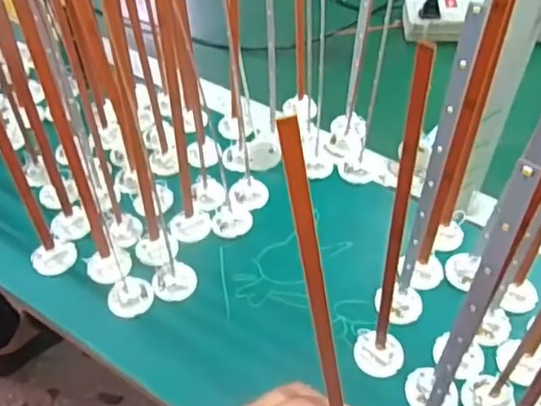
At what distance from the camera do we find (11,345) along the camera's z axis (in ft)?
4.03

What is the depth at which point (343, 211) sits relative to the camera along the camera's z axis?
60.1 cm

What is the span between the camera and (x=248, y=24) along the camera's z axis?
105.9cm

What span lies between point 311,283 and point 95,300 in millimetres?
283

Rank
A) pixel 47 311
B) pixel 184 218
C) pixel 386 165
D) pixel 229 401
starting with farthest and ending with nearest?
pixel 386 165, pixel 184 218, pixel 47 311, pixel 229 401

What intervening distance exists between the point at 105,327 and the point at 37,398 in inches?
33.70

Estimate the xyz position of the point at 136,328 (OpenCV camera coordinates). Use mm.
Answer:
(-114, 107, 515)

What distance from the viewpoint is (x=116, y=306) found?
52.4 centimetres

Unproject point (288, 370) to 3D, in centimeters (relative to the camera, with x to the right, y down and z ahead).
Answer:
(1.5, 13.4, 48.3)

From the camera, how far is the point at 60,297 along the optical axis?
0.53 metres

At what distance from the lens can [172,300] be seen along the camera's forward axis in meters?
0.53

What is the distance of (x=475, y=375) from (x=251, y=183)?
26.8 centimetres

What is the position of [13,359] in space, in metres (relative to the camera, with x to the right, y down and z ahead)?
(-0.543, 0.331, 1.274)

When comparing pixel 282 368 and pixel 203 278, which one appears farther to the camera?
pixel 203 278

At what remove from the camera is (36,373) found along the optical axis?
1273 mm

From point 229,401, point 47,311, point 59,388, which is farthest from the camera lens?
point 59,388

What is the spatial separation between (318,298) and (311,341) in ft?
0.61

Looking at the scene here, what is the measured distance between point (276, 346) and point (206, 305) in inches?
2.96

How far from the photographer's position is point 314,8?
100.9 centimetres

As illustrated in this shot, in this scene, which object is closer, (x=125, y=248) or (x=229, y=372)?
(x=229, y=372)

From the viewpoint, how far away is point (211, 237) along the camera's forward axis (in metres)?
0.58

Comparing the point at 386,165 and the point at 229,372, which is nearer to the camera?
the point at 229,372

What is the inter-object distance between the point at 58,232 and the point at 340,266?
27.2 cm
